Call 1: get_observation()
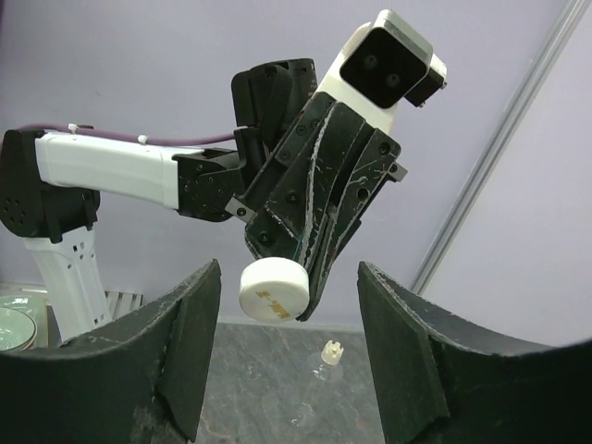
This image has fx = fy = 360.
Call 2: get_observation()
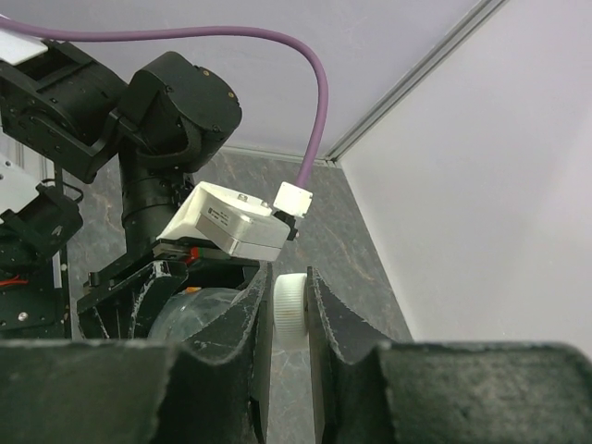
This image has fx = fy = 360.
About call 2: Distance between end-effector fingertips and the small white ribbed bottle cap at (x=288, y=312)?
17 millimetres
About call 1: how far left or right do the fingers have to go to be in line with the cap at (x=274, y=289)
left 6 millimetres
